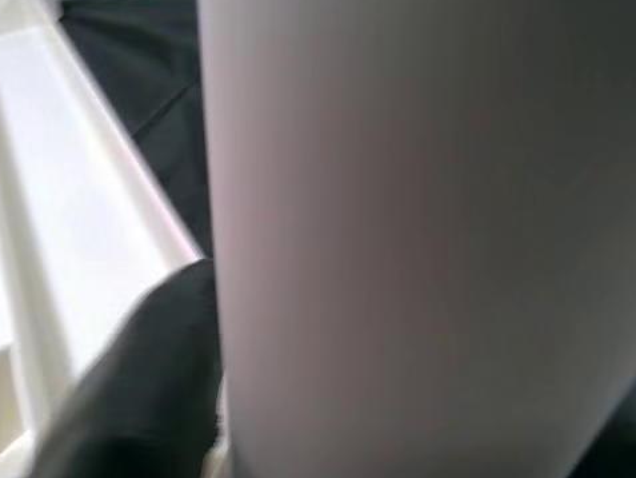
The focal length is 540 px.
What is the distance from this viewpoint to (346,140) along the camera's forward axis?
0.147 ft

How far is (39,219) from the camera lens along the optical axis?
203mm

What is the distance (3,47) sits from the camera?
34.7 cm

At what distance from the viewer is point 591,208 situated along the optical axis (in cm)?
4.5

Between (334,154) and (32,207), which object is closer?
(334,154)

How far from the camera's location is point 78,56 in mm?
344

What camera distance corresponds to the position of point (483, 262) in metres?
0.049

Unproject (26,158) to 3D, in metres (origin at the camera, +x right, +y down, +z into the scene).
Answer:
(-0.131, -0.036, 0.237)

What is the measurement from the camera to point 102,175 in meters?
0.221

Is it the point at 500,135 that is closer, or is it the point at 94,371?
the point at 500,135

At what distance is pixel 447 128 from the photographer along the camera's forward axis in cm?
4.2

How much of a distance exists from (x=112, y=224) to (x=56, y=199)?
31mm

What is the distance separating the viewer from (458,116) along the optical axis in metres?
0.042

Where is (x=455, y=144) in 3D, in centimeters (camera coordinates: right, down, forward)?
(1.1, -0.7, 4.3)

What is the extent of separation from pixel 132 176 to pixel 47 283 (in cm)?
5.8

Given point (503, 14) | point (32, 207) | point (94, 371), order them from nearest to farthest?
point (503, 14) < point (94, 371) < point (32, 207)

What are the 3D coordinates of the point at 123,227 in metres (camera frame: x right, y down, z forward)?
(-0.073, -0.004, 0.200)

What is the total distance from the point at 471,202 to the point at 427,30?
0.014m

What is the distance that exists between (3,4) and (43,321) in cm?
32.0

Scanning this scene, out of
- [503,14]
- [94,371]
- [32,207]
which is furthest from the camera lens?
[32,207]
